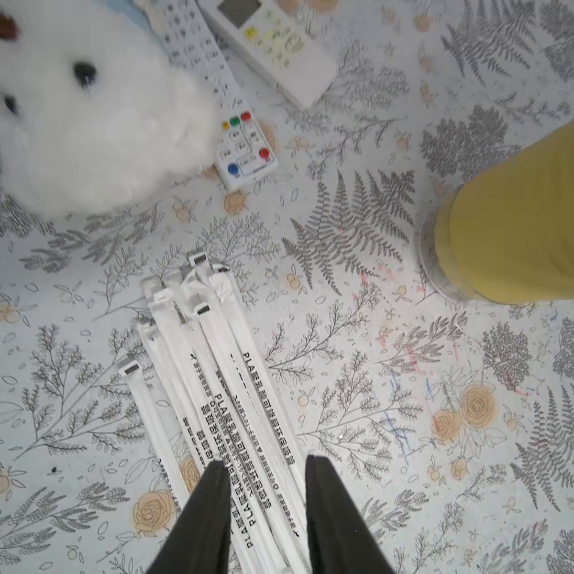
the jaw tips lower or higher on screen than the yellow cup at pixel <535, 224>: lower
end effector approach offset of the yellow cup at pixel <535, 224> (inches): 5.2
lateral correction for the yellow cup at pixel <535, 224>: right
